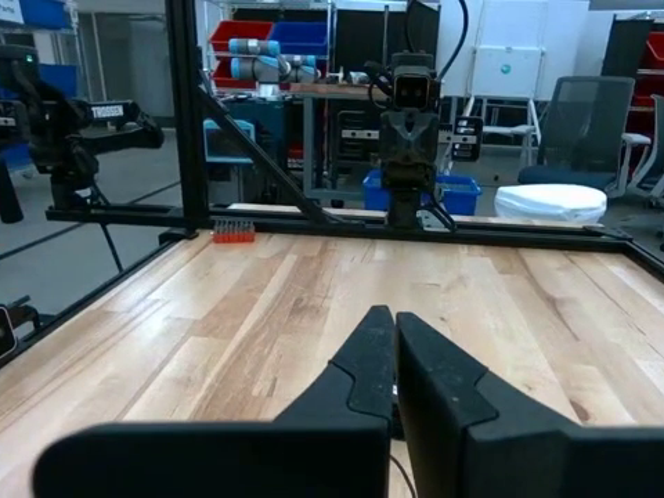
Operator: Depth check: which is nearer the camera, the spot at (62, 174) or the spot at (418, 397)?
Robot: The spot at (418, 397).
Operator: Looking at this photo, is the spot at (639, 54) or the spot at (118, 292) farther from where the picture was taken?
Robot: The spot at (639, 54).
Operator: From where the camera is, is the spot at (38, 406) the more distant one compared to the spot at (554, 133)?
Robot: No.
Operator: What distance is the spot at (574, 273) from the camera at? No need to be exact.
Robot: 629 mm.
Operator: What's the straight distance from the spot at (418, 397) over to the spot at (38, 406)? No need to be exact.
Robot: 384 mm.
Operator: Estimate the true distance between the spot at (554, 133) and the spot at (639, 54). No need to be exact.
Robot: 1757 mm.
